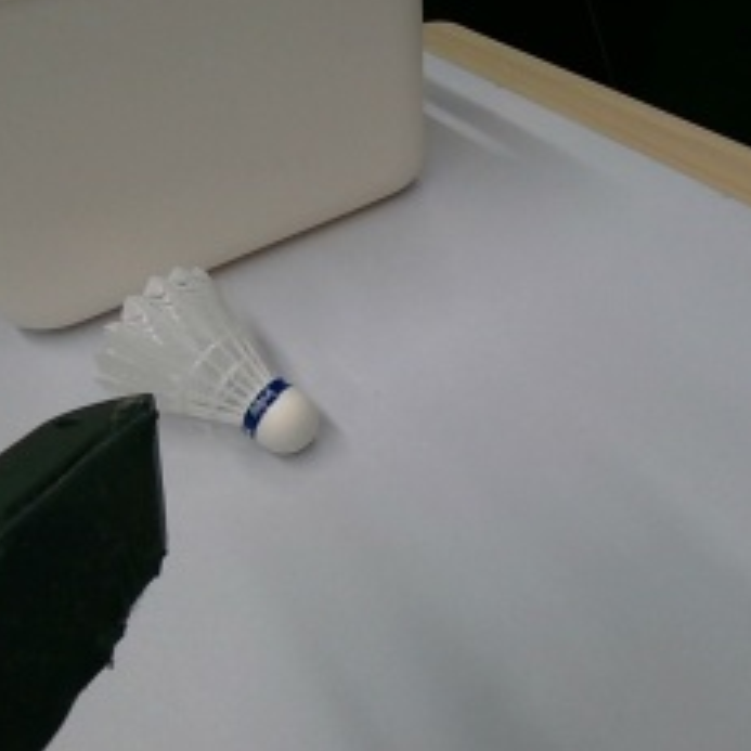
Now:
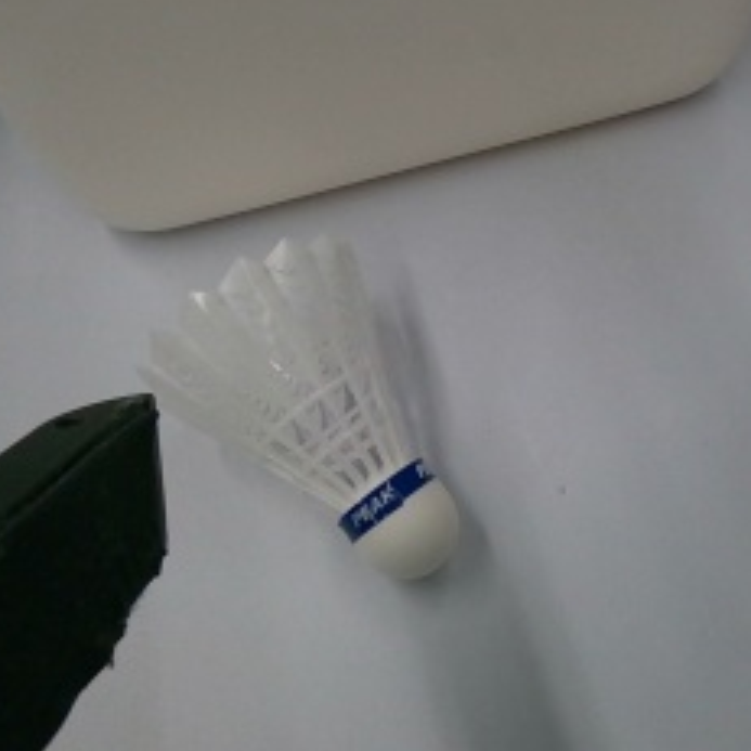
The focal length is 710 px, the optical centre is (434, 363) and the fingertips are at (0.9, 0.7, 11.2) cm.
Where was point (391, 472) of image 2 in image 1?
[264, 388]
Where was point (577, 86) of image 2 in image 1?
[327, 182]
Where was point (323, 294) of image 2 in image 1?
[195, 302]
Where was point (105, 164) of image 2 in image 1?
[26, 268]
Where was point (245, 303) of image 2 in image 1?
[139, 321]
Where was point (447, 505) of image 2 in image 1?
[304, 402]
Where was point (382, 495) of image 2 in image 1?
[262, 398]
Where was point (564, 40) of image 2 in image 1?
[310, 153]
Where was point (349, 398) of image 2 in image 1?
[223, 354]
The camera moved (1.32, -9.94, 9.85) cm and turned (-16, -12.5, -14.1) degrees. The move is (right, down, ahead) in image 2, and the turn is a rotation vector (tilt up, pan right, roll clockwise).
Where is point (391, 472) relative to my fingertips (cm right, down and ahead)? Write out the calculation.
Same point in image 1: (264, 388)
Lens distortion: small
With the camera's turn undone = (264, 388) rotated by (16, 12.5, 14.1) degrees = (442, 165)
Parallax in y = 165 - 472 = -307 px
Pixels from centre = 165 - 363 = -198 px
Depth = (focal length * move down - pixels from centre * move ahead) / parallax = (710 * (-9.94) - (-198) * 9.85) / (-307) = (-7057.4 - (-1950.3)) / (-307) = -5107.1 / (-307) = 16.6 cm
Right of the camera = (x - centre x) * depth / focal length = (391 - 434) * 16.6 / 710 = -1.0 cm
Down from the camera = (y - centre y) * depth / focal length = (472 - 363) * 16.6 / 710 = 2.5 cm
From the fingertips = (right, down, depth) - fingertips = (-1.0, 2.5, 16.6) - (0.9, 0.7, 11.2) = (-1.9, 1.8, 5.4) cm
Between the fingers? no
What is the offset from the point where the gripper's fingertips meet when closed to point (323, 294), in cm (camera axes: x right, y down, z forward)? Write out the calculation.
Same point in image 1: (195, 302)
Lens distortion: small
With the camera's turn undone = (195, 302) rotated by (16, 12.5, 14.1) degrees = (393, 60)
Parallax in y = 60 - 294 = -234 px
Pixels from centre = 60 - 363 = -303 px
Depth = (focal length * move down - pixels from centre * move ahead) / parallax = (710 * (-9.94) - (-303) * 9.85) / (-234) = (-7057.4 - (-2984.55)) / (-234) = -4072.85 / (-234) = 17.4 cm
Right of the camera = (x - centre x) * depth / focal length = (323 - 434) * 17.4 / 710 = -2.7 cm
Down from the camera = (y - centre y) * depth / focal length = (294 - 363) * 17.4 / 710 = -1.7 cm
From the fingertips = (right, down, depth) - fingertips = (-2.7, -1.7, 17.4) - (0.9, 0.7, 11.2) = (-3.6, -2.4, 6.2) cm
Between the fingers? no
